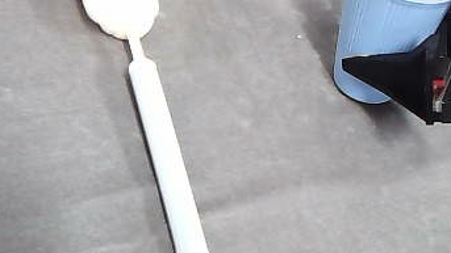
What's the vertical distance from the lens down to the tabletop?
roughly 33.7 cm
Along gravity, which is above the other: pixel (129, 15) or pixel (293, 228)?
pixel (129, 15)
